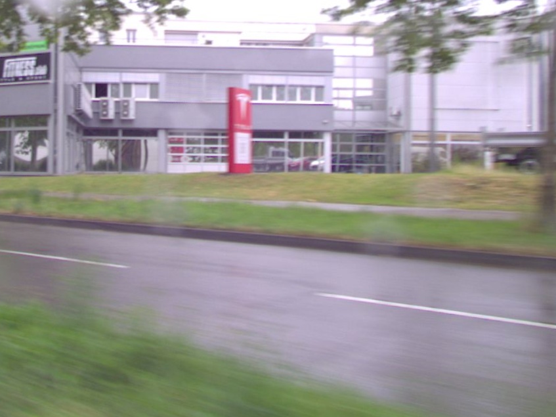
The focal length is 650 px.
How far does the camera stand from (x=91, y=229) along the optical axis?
13.2 meters

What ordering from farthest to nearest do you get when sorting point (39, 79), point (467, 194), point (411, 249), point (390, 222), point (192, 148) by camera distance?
point (192, 148) → point (39, 79) → point (467, 194) → point (390, 222) → point (411, 249)

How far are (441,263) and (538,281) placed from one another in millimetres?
1196

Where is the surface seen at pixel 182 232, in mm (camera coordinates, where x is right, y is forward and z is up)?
(-1788, 12208, -435)

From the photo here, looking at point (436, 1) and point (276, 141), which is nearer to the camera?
point (436, 1)

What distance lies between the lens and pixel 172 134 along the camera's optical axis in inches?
1668

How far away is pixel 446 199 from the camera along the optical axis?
57.7ft

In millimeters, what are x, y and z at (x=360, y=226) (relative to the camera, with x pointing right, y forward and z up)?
(1337, 11411, -265)

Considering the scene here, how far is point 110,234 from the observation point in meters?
12.8

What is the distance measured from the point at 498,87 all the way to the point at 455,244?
129 feet

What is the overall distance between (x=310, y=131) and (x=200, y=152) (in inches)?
289

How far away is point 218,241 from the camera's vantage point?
37.8 ft

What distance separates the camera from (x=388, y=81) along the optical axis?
1867 inches

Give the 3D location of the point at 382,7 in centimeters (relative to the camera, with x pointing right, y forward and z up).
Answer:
(212, 1379, 405)

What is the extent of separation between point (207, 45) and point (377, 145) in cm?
1404

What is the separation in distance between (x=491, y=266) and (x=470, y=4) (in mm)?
6302

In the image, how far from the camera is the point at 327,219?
12.6 meters

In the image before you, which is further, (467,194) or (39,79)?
(39,79)

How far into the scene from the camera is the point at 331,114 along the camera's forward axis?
4387 centimetres

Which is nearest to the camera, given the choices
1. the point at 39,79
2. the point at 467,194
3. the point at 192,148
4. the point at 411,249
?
the point at 411,249

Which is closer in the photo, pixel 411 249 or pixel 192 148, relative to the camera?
pixel 411 249

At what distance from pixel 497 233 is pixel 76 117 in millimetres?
27870

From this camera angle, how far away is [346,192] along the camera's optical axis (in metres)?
19.8
